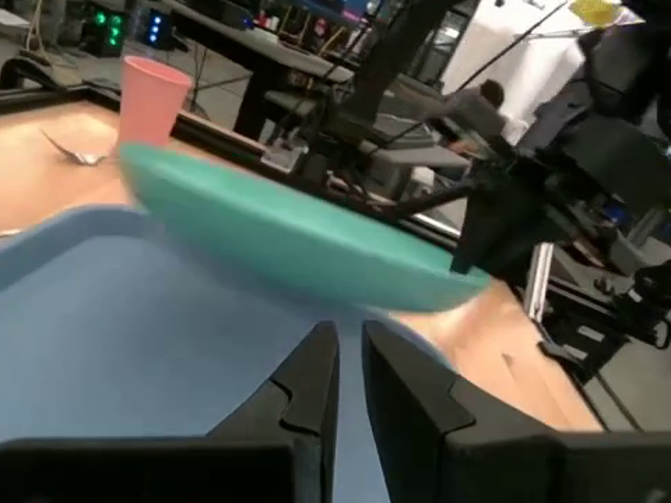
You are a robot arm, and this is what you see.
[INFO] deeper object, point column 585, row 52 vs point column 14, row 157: point column 14, row 157
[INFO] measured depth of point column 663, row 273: 30.0 inches
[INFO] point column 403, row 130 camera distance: 42.6 inches
